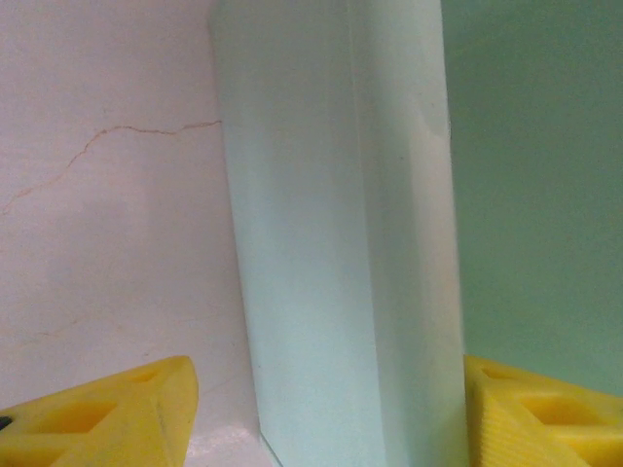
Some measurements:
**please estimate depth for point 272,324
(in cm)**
Roughly 19.7cm.

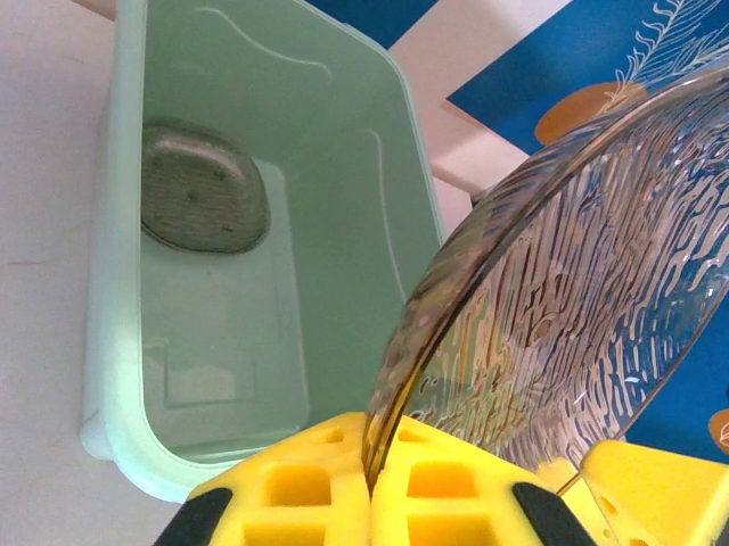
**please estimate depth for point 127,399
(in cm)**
Roughly 18.0cm.

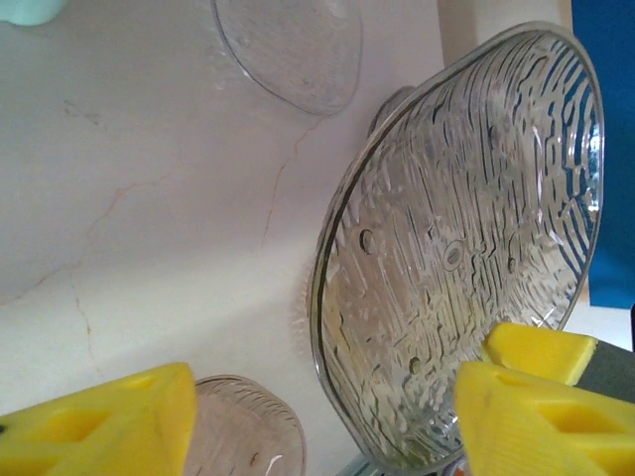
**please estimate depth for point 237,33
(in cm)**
Roughly 27.3cm.

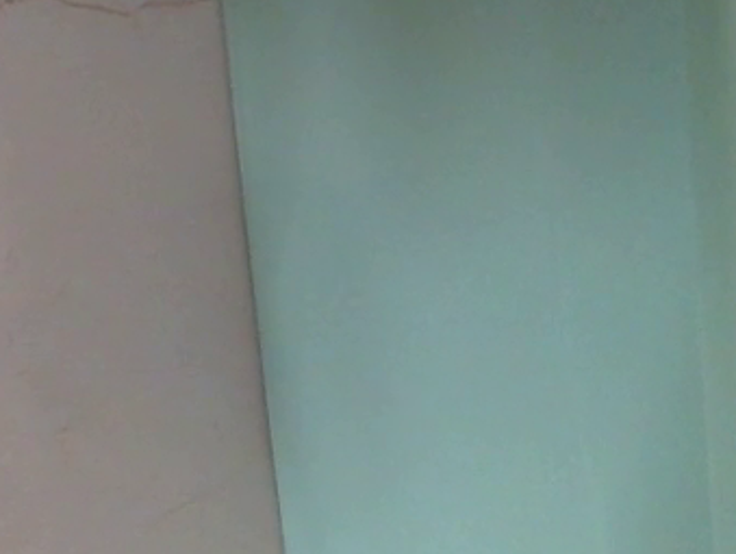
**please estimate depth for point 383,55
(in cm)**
Roughly 20.4cm.

